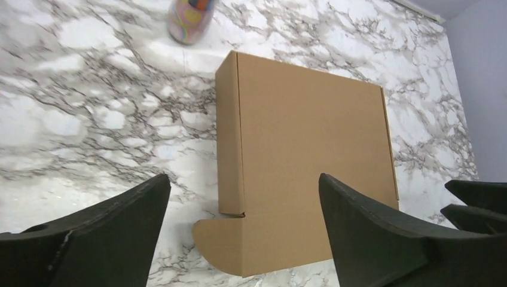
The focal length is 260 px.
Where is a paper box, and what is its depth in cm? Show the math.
Location: (303, 127)
Opposite edges: (287, 267), (317, 71)
Apparent size = sqrt((317 - 287)^2 + (267 - 71)^2) = 198 px
Actual size ≈ 24.6 cm
Depth = focal length * actual size / apparent size = 260 * 24.6 / 198 = 32.3 cm
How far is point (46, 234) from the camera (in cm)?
6.5
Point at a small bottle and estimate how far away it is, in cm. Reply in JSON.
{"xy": [191, 12], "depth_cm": 27.3}
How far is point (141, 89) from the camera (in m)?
0.295
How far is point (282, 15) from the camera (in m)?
0.425
